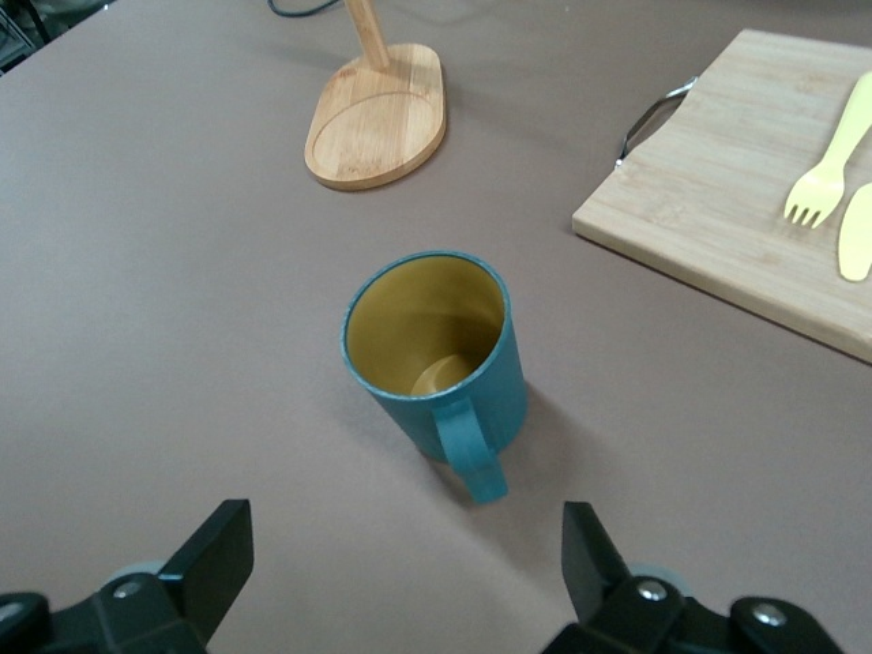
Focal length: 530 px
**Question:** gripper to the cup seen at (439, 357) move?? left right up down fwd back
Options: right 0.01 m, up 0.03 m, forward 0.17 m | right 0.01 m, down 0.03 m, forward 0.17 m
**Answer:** right 0.01 m, up 0.03 m, forward 0.17 m

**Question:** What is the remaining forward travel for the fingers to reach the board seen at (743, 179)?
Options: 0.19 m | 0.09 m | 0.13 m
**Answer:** 0.19 m

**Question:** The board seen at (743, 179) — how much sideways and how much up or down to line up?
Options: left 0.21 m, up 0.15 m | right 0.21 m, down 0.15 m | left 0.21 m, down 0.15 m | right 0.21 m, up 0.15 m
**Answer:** right 0.21 m, up 0.15 m

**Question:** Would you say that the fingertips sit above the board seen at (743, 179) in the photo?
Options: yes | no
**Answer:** no

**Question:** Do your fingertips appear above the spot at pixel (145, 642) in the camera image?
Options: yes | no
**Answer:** yes

